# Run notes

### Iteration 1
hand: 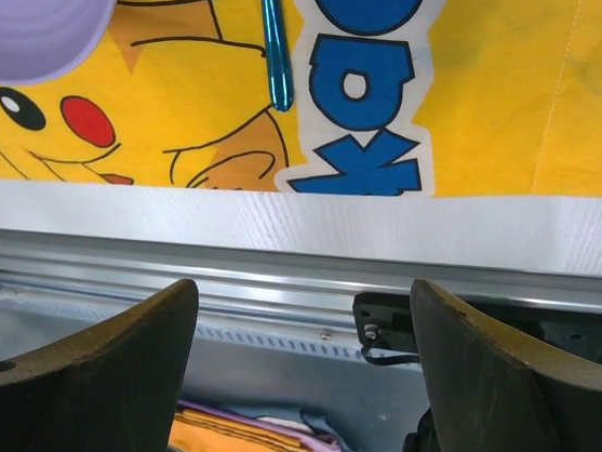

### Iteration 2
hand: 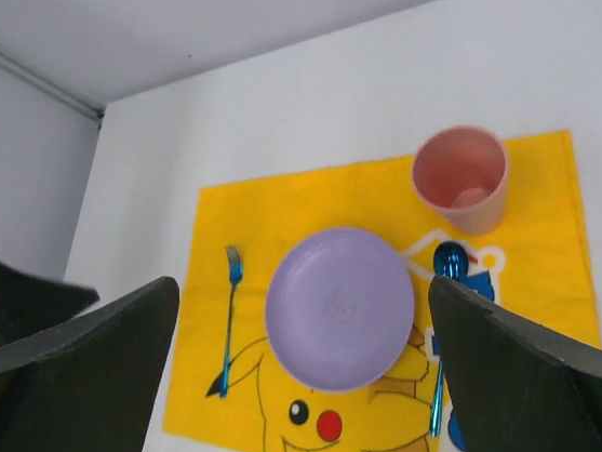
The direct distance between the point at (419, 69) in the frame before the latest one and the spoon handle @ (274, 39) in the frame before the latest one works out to 6.1 centimeters.
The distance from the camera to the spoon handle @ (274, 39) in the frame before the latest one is 17.6 centimeters.
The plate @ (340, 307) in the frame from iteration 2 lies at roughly 53.0 centimeters from the camera.
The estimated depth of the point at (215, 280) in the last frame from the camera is 64.7 centimeters.
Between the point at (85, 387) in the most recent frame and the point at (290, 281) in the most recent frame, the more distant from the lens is the point at (290, 281) in the most recent frame.
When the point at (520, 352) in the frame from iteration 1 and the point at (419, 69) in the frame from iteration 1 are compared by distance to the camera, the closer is the point at (520, 352) in the frame from iteration 1.
